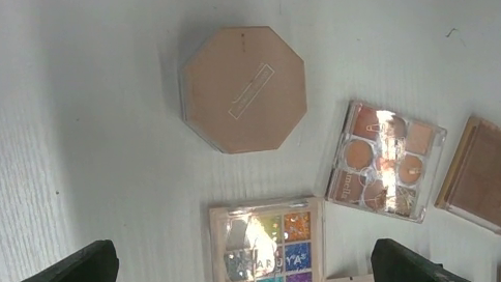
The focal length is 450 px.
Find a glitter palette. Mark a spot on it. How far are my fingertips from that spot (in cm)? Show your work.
Where the fingertips would meet: at (243, 247), depth ≈ 14.9 cm
Glitter palette: at (268, 244), depth ≈ 27.0 cm
Ahead = object depth − fingertip depth = 27.0 − 14.9 = 12.1 cm
Right of the fingertips ≈ 1.4 cm
Down from the fingertips ≈ 1.3 cm
Straight-line distance = √(ahead² + right² + down²) = √(12.1² + 1.4² + 1.3²) = 12.2 cm
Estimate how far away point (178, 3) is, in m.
0.24
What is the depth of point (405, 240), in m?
0.31
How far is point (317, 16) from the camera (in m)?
0.27
